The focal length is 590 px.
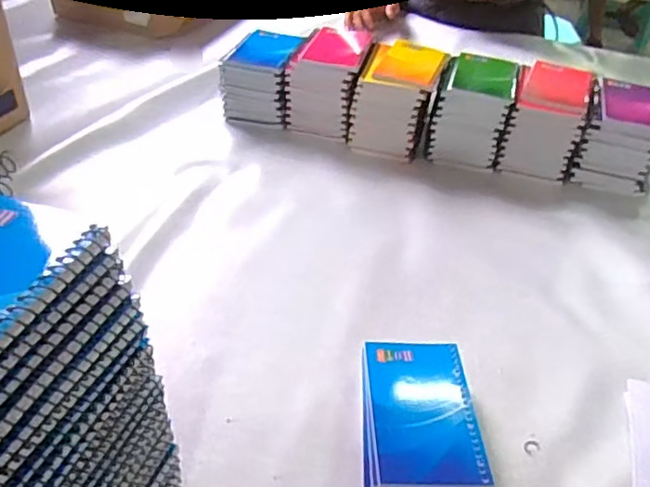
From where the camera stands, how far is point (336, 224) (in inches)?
26.44

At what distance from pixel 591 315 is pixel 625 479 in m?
0.182

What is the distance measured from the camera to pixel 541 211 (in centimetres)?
71.9

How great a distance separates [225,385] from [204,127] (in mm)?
438

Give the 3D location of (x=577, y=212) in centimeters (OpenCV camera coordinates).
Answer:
(30.7, -3.8, 71.7)

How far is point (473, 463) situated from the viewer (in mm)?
421

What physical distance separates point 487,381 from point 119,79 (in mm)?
720

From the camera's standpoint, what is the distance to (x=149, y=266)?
0.586m

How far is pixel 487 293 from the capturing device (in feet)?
2.008

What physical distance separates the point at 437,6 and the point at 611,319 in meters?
0.776

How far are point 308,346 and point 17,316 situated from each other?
0.331 m

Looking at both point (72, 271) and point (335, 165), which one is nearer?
point (72, 271)

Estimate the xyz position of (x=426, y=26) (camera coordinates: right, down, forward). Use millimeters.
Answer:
(199, -425, 1153)

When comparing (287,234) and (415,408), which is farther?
(287,234)

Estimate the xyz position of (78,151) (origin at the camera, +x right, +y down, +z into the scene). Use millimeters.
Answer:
(-313, -116, 746)

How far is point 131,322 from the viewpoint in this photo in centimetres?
30.0

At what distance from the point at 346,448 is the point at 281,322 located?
0.140 meters

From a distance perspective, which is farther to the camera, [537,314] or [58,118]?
[58,118]

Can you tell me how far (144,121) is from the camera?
81.8cm

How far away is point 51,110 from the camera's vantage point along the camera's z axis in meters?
0.827

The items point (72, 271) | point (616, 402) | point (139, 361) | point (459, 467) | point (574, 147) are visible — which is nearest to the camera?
point (72, 271)

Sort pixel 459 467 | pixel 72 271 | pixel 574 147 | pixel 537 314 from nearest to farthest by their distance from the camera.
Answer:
1. pixel 72 271
2. pixel 459 467
3. pixel 537 314
4. pixel 574 147

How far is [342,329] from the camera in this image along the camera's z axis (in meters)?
0.551
